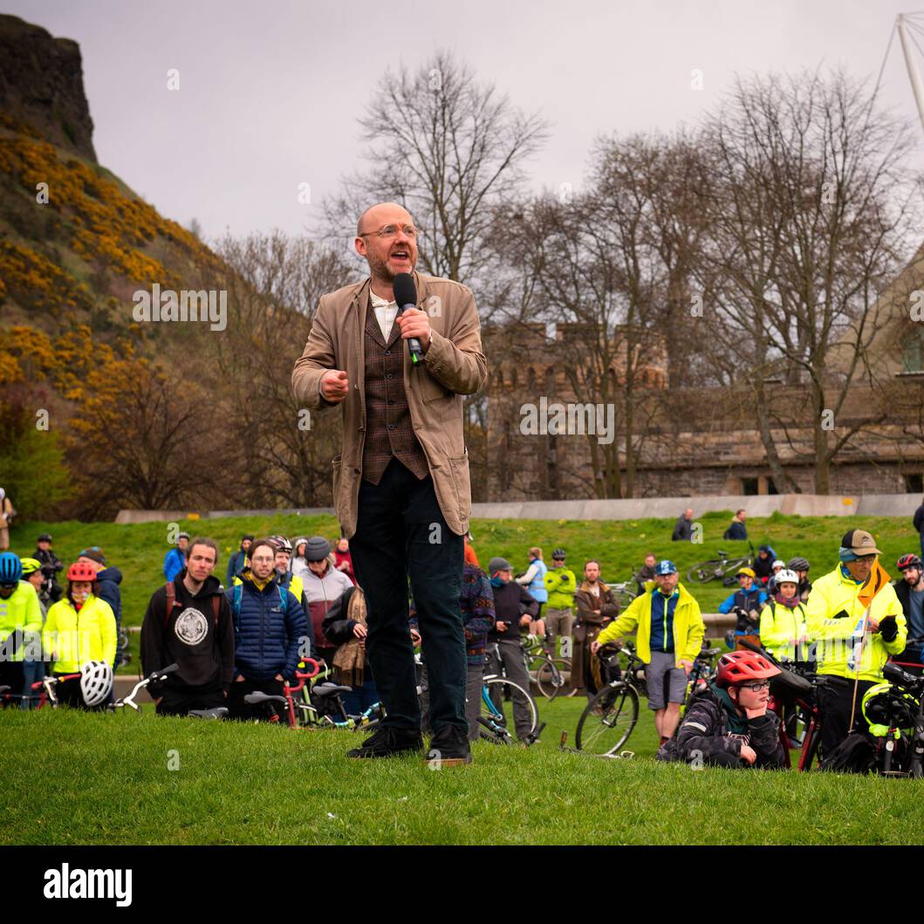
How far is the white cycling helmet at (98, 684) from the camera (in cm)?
1083.6
